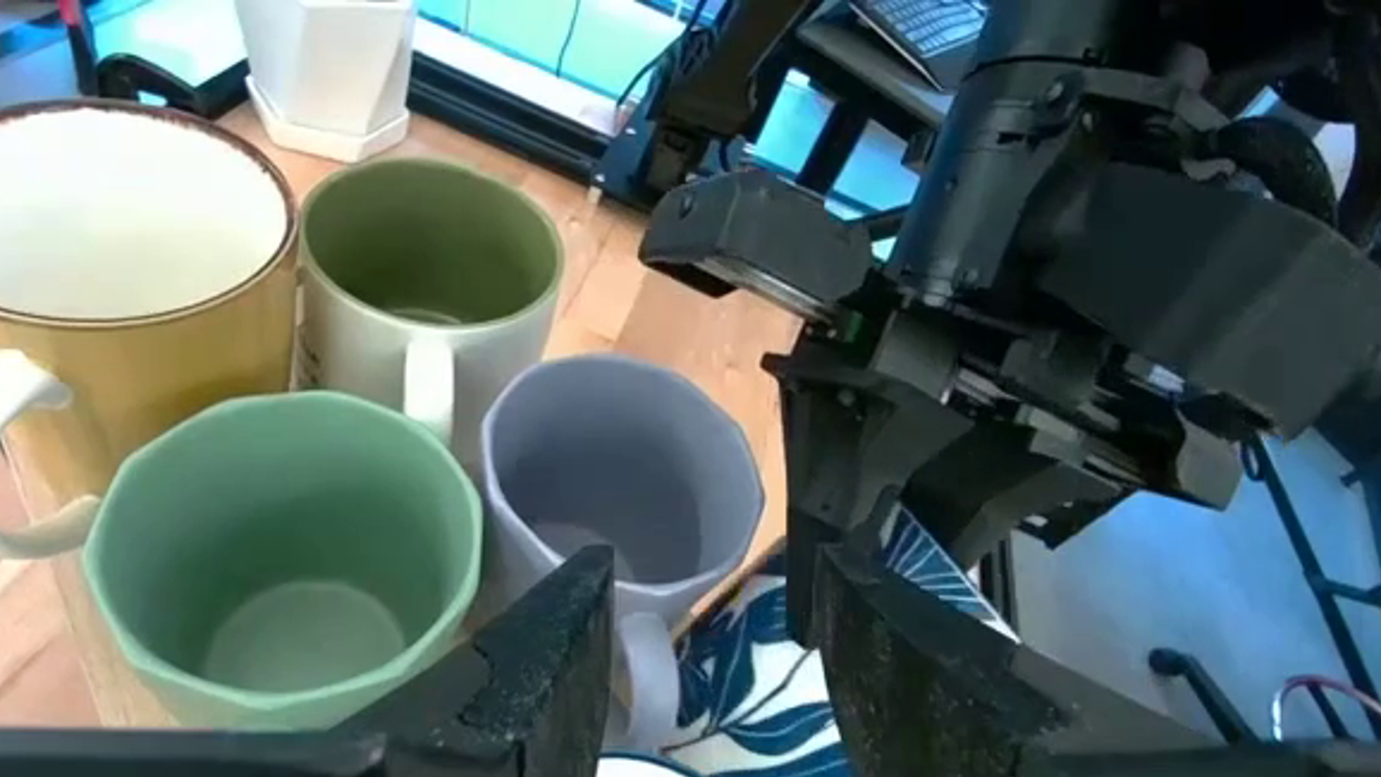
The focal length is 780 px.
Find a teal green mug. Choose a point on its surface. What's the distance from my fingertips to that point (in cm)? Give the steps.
Where the fingertips would meet: at (711, 573), depth ≈ 11.0 cm
Teal green mug: at (280, 560), depth ≈ 25.4 cm
Ahead = object depth - fingertip depth = 25.4 - 11.0 = 14.4 cm
Right of the fingertips ≈ -12.9 cm
Down from the fingertips ≈ 2.1 cm
Total distance = √(ahead² + right² + down²) = √(14.4² + (-12.9)² + 2.1²) = 19.4 cm
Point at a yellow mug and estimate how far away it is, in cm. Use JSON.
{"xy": [89, 216], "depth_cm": 22.0}
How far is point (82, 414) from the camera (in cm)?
20.5
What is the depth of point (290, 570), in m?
0.260
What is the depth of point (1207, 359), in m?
0.153
